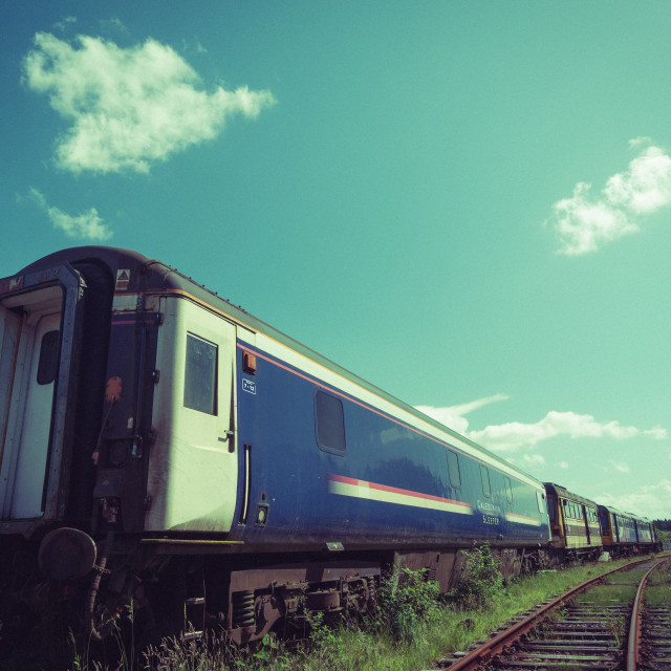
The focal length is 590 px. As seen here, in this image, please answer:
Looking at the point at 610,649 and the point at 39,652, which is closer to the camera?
the point at 39,652

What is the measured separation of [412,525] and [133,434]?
5.25 metres

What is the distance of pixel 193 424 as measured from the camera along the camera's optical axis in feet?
15.7

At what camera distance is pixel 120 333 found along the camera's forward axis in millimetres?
4965

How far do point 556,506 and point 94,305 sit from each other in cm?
2022

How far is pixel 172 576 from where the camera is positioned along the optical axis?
195 inches

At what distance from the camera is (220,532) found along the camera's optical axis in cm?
487

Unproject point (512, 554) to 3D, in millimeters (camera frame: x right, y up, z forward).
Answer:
(4516, -5588, 15023)

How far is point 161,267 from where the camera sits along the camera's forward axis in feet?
17.0

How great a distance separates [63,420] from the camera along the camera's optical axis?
471 cm

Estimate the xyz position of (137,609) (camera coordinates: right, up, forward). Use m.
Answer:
(-1.60, -2.22, 4.76)

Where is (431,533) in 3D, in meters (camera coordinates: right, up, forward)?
(1.52, -3.14, 9.33)

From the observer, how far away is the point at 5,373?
17.5 ft

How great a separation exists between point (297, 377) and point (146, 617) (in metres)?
2.70

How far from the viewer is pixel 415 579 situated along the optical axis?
815 cm

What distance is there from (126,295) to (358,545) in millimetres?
4086

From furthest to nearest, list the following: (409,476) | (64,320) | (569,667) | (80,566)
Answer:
1. (409,476)
2. (569,667)
3. (64,320)
4. (80,566)

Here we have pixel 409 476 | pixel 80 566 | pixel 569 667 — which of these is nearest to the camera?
pixel 80 566

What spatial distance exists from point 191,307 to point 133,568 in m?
2.11

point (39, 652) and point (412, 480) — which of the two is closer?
point (39, 652)

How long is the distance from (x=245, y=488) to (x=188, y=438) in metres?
0.80

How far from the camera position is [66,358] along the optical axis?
4855 millimetres

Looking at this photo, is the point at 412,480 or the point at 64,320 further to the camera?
the point at 412,480
